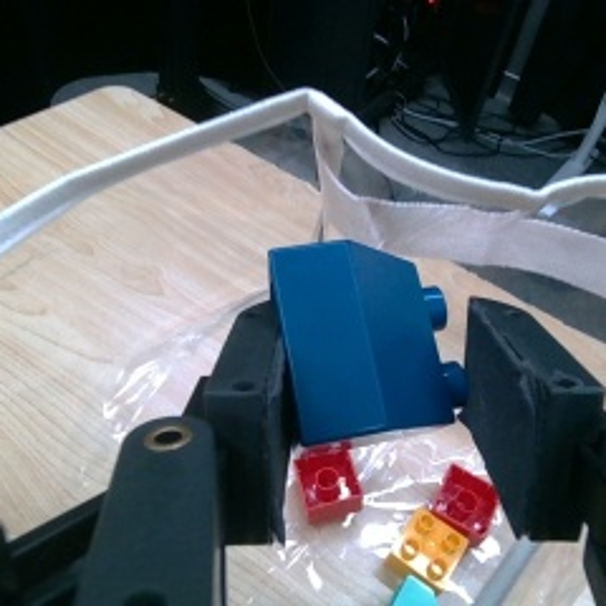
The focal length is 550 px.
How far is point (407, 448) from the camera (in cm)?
33.9
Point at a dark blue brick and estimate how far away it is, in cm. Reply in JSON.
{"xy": [357, 337], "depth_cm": 9.1}
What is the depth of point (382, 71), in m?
1.795
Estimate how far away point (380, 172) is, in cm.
20.7
